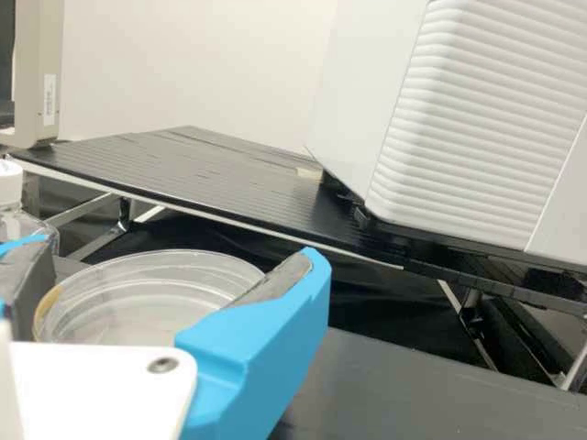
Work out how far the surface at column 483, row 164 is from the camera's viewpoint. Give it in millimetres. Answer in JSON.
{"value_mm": 312}

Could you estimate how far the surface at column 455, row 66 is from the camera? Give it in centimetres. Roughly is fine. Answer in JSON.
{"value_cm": 29}

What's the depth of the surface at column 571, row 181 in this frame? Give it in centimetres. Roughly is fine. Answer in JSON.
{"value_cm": 32}

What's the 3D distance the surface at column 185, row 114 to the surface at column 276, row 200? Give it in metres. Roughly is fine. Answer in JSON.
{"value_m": 0.64}

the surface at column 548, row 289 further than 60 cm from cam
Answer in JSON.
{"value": false}

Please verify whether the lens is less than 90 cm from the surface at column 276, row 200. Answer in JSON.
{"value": true}

